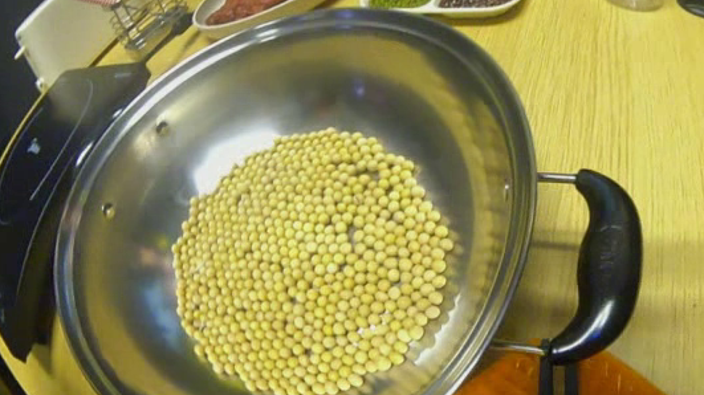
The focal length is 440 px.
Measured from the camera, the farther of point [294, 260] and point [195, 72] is point [195, 72].
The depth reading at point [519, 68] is 27.8 centimeters.
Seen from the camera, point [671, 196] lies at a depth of 17.8 centimeters.
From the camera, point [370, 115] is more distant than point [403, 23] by 3.4 centimeters.
